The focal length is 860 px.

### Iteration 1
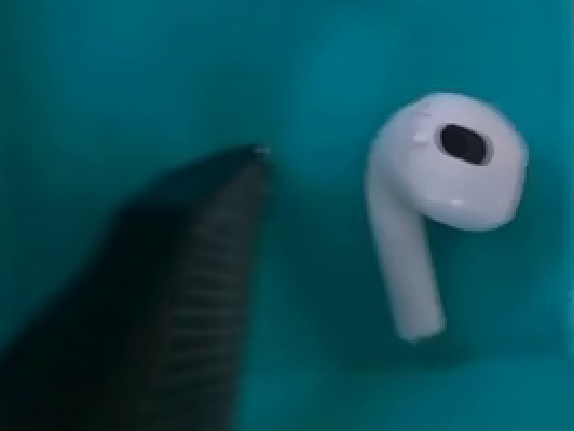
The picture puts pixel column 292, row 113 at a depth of 11 centimetres.
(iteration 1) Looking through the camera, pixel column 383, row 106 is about 11 centimetres away.

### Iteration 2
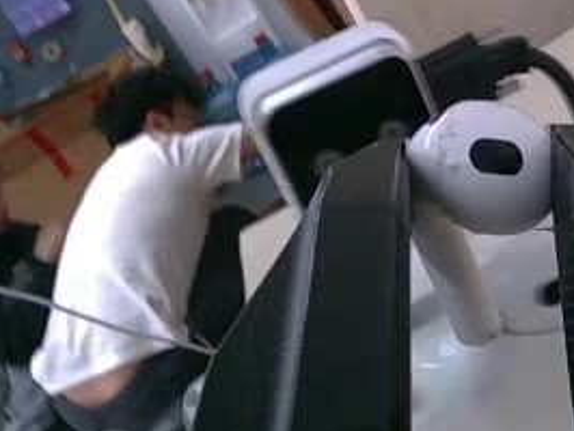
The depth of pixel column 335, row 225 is 8 centimetres.
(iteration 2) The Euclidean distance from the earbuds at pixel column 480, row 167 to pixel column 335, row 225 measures 3 centimetres.
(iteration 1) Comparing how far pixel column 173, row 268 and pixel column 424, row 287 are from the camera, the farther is pixel column 424, row 287.
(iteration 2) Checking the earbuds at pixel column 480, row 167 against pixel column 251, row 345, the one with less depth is pixel column 251, row 345.
